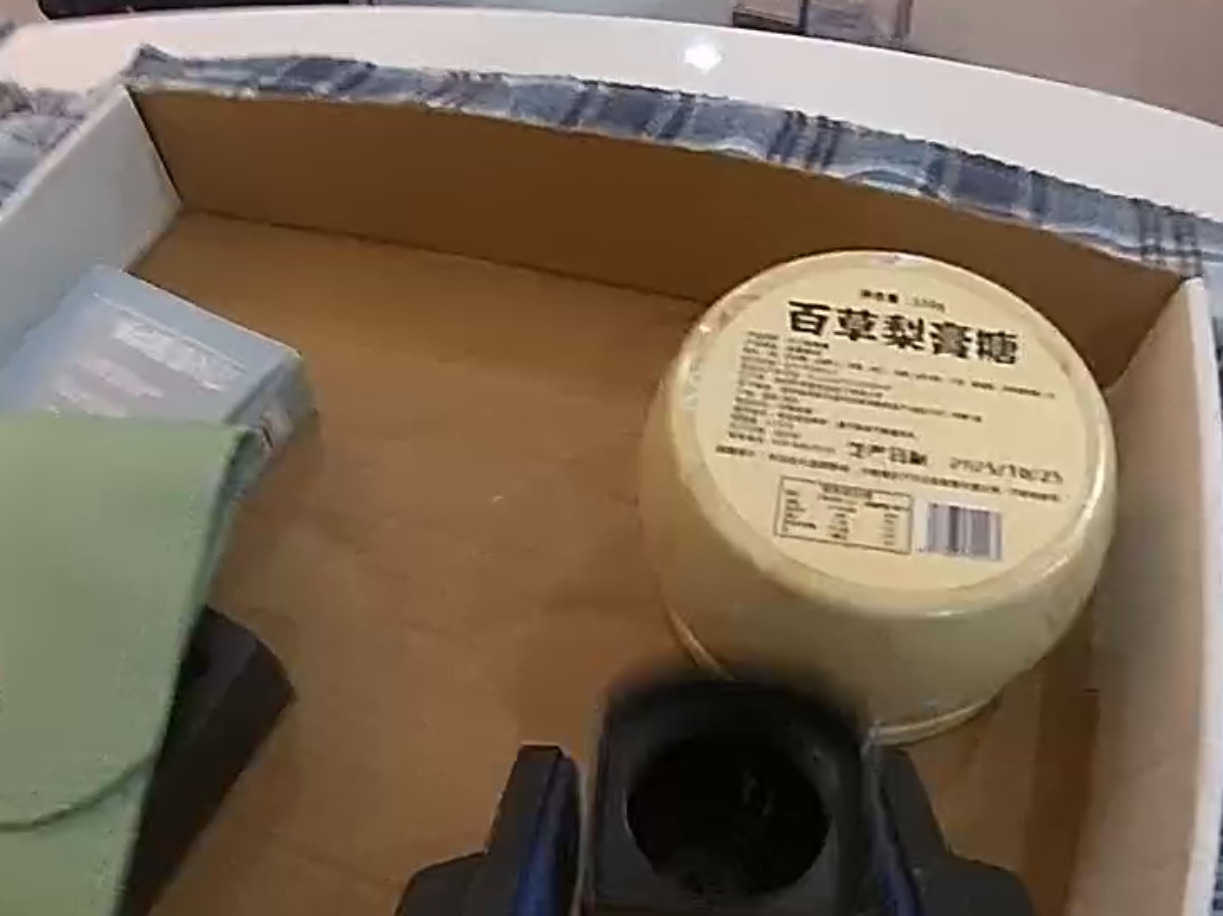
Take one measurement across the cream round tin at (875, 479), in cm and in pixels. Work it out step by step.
Actual size ≈ 6.9 cm
Endpoints: (661, 382), (1096, 580)
Apparent size = √((1096 - 661)² + (580 - 382)²) = 478 px
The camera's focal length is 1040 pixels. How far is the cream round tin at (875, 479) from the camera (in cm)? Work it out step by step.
Depth = focal length · actual size / apparent size = 1040 · 6.9 / 478 = 15.0 cm
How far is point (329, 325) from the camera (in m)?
0.214
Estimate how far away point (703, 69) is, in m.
0.283
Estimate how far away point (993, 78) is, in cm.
29.0
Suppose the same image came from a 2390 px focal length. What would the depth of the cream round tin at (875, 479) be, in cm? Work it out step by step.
Depth = focal length · actual size / apparent size = 2390 · 6.9 / 478 = 34.5 cm
